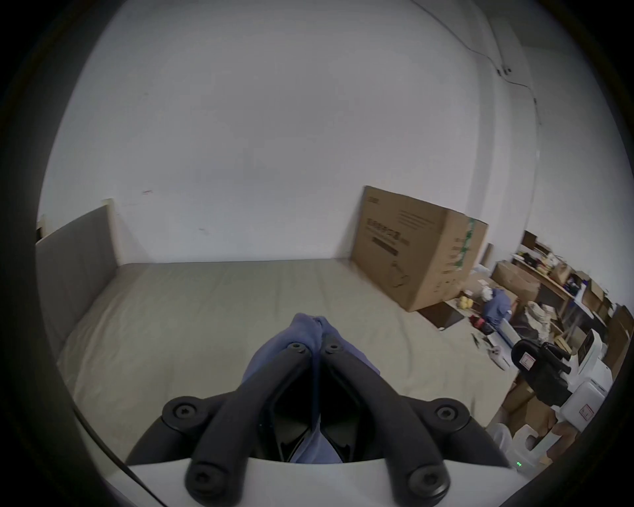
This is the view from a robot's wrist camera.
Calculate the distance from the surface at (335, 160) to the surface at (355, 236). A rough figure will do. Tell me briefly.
About 51 cm.
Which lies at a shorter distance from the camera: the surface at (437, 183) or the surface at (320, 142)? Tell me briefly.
Looks like the surface at (320, 142).
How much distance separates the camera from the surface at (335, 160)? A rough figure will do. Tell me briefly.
97 cm, roughly.
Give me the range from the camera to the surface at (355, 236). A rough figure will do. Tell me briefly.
Looks like 124 cm.
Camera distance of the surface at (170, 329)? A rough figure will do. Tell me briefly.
Close to 47 cm.
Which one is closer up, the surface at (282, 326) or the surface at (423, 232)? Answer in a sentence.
It's the surface at (282, 326).
